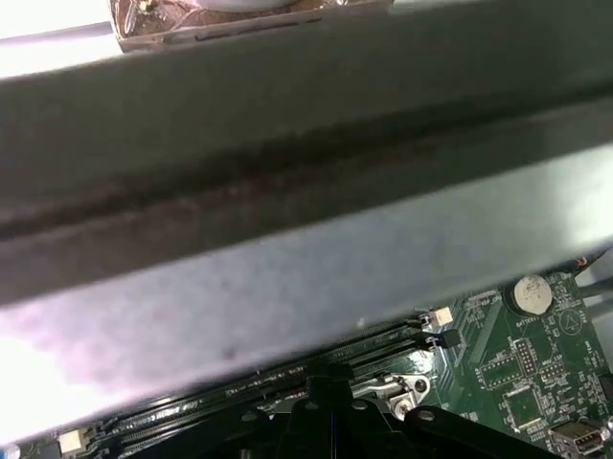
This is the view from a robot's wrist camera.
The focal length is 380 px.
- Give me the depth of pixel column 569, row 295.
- Maybe 19.0 cm.
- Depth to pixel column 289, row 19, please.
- The camera is 21.6 cm from pixel column 289, row 19.
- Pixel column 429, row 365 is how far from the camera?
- That's 17.4 cm.
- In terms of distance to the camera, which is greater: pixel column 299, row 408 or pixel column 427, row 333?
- The more distant is pixel column 427, row 333.
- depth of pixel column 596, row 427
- Roughly 16.9 cm from the viewpoint.
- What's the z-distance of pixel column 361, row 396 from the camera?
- 16.5 cm from the camera.
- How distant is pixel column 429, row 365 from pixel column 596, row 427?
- Straight line: 7.8 cm.
